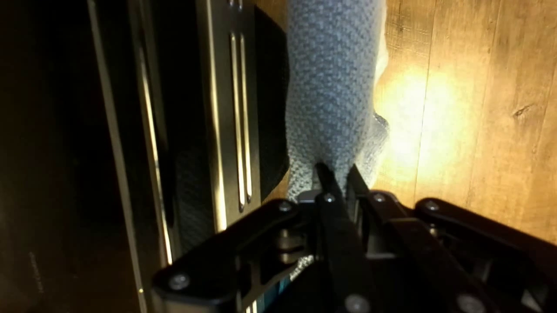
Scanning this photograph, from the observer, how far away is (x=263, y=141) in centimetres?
23.1

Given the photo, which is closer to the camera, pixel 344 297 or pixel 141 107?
pixel 344 297

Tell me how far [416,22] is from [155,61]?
95.9cm

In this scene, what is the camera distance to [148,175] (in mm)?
125

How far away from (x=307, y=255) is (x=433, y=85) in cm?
95.7

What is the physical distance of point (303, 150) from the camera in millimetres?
173

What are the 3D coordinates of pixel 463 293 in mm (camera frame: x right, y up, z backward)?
(41, -31, -73)

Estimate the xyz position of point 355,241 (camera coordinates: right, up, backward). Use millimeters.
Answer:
(22, -25, -95)

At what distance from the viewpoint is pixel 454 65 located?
0.911 m

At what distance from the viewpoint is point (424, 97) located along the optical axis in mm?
955

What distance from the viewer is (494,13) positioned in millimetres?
852

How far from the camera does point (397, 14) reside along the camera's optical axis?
0.907 metres

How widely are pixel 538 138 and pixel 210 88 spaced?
3.525ft

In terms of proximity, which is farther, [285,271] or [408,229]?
[285,271]

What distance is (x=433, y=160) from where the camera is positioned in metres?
0.998

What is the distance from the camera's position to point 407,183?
40.84 inches

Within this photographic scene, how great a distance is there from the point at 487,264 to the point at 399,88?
0.942 metres

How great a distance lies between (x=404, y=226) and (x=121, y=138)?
10.5 cm

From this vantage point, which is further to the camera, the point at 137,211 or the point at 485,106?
the point at 485,106

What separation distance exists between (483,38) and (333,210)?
0.989 meters

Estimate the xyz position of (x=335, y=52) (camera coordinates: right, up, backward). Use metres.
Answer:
(0.027, 0.052, -0.158)

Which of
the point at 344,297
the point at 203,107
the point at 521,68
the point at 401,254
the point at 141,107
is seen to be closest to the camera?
the point at 344,297

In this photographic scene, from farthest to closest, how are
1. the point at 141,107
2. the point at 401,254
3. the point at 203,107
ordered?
1. the point at 203,107
2. the point at 141,107
3. the point at 401,254
